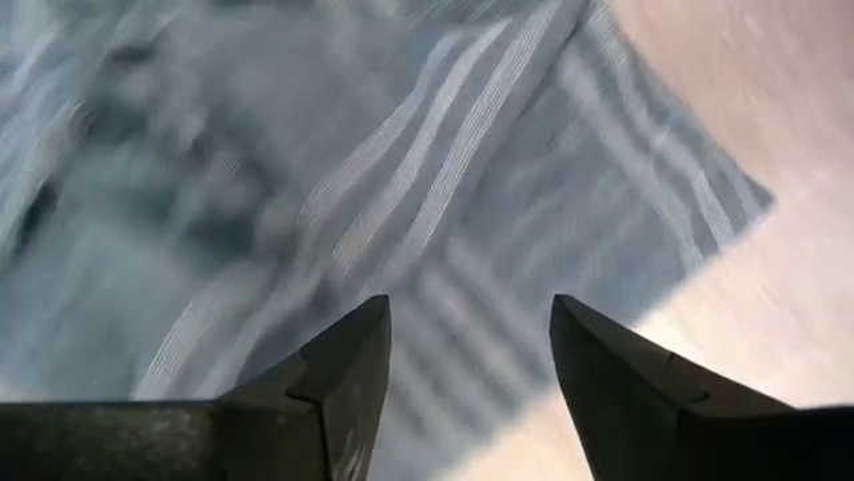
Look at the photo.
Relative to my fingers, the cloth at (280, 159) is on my left.
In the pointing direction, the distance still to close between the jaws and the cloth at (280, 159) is 8 cm.
